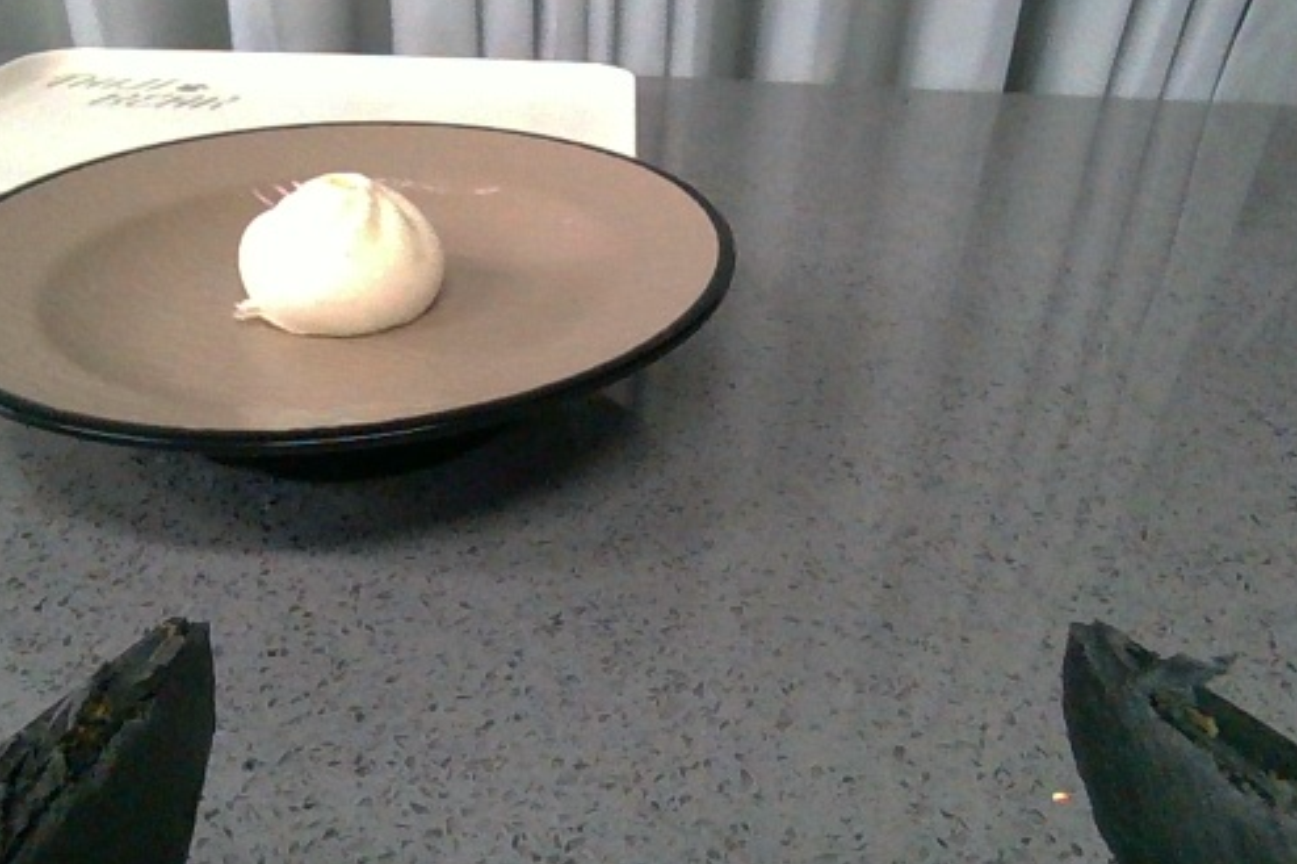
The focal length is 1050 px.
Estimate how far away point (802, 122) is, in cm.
59.0
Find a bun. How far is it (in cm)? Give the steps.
Location: (340, 253)
Endpoints: (240, 256), (445, 256)
Size in pixels = 445 - 240 = 205 px
Actual size ≈ 5.8 cm
Depth = focal length · actual size / size in pixels = 1050 · 5.8 / 205 = 29.7 cm
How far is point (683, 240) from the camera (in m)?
0.305
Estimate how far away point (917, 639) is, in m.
0.226
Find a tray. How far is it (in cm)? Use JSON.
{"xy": [9, 129], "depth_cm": 55.5}
